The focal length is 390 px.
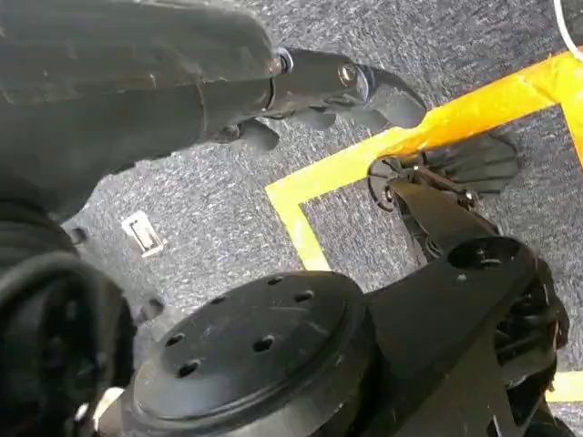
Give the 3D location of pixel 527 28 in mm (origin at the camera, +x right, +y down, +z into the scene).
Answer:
(253, -204, 390)

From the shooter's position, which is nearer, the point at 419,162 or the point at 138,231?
the point at 419,162

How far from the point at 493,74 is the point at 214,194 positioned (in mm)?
417

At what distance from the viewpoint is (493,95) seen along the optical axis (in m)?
0.427

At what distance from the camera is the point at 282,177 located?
574mm

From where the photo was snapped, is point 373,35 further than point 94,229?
No

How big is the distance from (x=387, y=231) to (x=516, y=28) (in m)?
0.286

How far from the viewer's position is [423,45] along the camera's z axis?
0.445 metres

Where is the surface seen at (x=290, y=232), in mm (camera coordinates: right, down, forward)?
(0, 22, 602)

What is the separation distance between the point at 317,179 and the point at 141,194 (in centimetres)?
28.8

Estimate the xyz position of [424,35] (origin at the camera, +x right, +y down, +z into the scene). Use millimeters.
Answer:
(156, -215, 440)

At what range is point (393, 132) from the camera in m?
0.494

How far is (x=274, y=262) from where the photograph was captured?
0.631 metres

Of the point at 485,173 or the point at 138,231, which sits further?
the point at 138,231

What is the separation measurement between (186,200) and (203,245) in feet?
0.260

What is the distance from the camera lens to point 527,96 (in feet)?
1.345

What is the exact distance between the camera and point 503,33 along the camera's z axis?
40.2 centimetres

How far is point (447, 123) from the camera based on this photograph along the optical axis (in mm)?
460

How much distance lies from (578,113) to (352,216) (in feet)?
0.981

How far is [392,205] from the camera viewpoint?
0.515 m

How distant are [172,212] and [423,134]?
404 mm
